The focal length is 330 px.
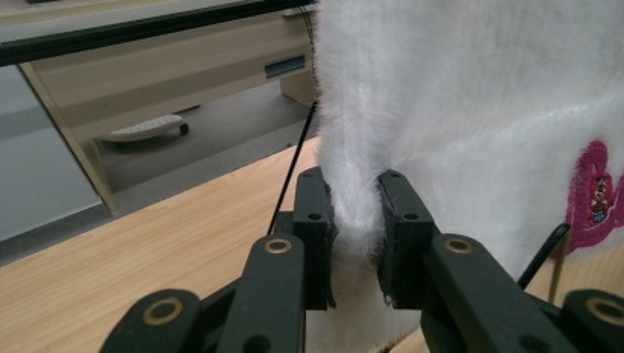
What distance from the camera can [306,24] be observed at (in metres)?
1.466

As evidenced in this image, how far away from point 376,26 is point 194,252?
1.066 ft

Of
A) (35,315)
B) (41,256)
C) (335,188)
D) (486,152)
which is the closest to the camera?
(335,188)

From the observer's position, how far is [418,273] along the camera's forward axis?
76 millimetres

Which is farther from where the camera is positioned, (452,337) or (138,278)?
(138,278)

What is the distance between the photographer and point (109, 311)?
30.3 cm

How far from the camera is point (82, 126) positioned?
45.71 inches

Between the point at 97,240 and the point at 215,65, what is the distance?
109.5 centimetres

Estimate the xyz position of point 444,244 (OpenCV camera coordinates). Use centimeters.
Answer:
(2.7, 1.4, 6.8)

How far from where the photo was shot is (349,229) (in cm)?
8.7

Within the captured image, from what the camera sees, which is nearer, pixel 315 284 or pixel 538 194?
pixel 315 284

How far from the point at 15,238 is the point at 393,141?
1542 millimetres

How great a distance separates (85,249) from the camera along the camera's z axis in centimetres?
36.8

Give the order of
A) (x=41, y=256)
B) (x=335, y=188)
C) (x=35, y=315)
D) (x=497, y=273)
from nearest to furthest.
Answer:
1. (x=497, y=273)
2. (x=335, y=188)
3. (x=35, y=315)
4. (x=41, y=256)

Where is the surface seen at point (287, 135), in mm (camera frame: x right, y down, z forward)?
(-130, -214, 1726)

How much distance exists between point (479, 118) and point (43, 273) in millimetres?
428

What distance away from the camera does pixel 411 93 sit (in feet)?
0.317

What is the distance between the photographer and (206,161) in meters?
1.585

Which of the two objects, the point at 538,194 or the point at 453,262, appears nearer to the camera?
the point at 453,262

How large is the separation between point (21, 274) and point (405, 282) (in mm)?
429

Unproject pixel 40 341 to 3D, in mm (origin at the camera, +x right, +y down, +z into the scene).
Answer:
(-235, 143, 285)

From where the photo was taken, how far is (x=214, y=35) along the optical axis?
4.170 ft

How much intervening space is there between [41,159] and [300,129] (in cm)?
109.2
